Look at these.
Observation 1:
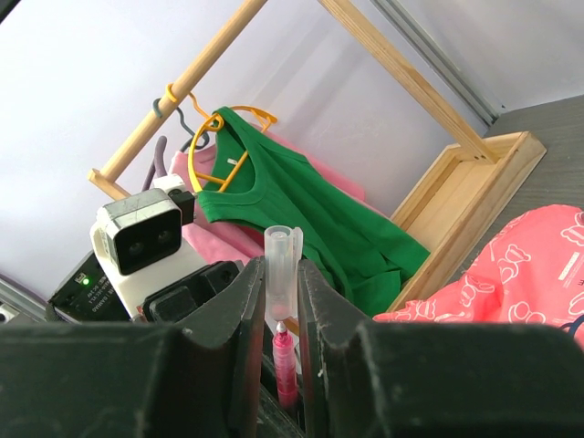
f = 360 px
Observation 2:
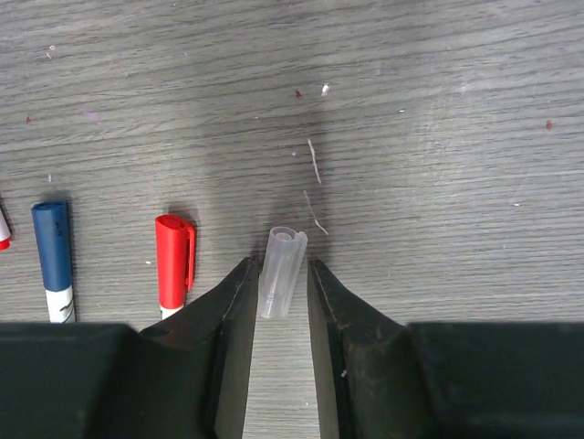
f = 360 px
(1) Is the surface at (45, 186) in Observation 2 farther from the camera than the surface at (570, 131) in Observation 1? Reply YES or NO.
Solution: NO.
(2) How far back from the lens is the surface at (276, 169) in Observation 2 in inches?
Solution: 5.2 in.
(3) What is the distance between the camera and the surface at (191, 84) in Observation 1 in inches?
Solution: 24.0 in.
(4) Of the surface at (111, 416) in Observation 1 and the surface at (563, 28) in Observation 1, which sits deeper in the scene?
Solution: The surface at (563, 28) in Observation 1.
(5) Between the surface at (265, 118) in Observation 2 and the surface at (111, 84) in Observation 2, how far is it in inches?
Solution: 2.2 in.
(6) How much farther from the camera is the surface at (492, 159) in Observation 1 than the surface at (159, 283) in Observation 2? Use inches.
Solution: 22.5 in.
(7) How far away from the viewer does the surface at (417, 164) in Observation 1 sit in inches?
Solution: 35.4 in.
